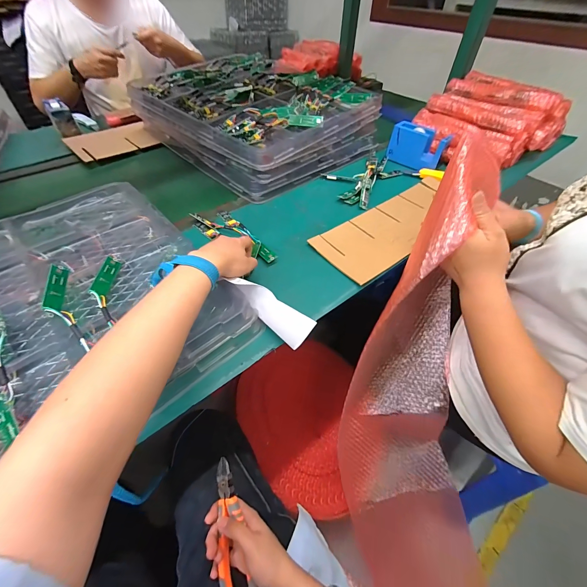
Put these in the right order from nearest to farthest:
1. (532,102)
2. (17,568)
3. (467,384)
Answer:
(17,568) → (467,384) → (532,102)

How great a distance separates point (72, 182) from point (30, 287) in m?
0.446

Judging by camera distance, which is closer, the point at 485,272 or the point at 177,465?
the point at 485,272

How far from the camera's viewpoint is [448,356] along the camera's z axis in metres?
0.548

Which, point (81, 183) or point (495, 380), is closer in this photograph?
point (495, 380)

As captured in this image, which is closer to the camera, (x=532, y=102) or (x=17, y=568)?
(x=17, y=568)

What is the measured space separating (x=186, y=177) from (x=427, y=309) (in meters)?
0.690

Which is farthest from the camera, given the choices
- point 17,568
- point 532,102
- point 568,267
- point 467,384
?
point 532,102

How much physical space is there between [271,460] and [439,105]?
1018 mm

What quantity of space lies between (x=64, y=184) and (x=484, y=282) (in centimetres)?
90.4

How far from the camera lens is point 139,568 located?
407 millimetres

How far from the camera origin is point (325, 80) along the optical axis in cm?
72.6

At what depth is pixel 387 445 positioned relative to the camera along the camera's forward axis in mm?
652

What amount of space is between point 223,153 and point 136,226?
0.241 meters

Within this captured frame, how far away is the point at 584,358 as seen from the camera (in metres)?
0.343

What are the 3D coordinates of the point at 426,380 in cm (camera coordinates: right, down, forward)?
(26.5, 17.3, 56.1)

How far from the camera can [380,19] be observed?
1.937m

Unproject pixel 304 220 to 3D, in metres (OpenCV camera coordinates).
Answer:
(0.022, -0.143, 0.551)

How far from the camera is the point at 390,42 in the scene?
1.937 metres

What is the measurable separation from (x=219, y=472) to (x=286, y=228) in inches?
15.97

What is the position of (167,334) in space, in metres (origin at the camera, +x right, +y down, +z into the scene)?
(-0.112, 0.036, 0.251)

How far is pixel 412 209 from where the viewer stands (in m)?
0.579

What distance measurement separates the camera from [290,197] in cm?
60.5
